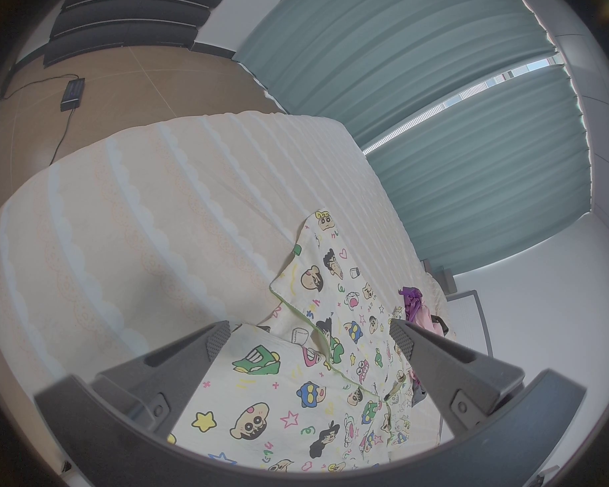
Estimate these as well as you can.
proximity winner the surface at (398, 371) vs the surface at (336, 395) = The surface at (336, 395).
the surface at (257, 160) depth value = 28.3 cm.
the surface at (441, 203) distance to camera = 129.8 cm.
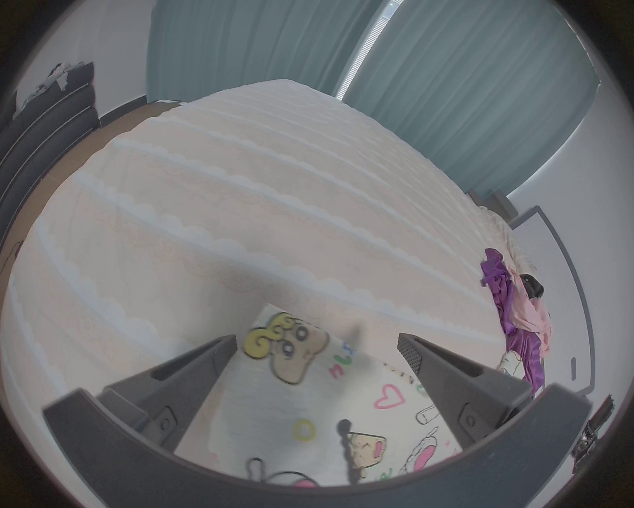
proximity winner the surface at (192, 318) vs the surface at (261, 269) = The surface at (192, 318).
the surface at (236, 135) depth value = 19.8 cm.
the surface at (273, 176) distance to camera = 18.0 cm.
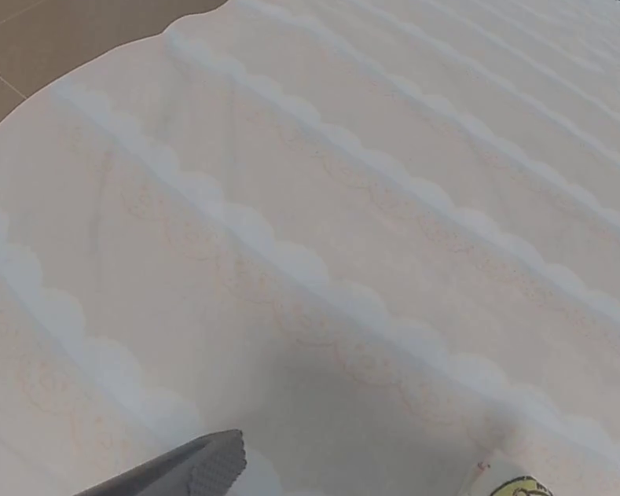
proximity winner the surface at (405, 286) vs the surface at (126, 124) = The surface at (405, 286).
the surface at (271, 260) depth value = 17.2 cm.
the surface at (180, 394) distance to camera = 14.0 cm.
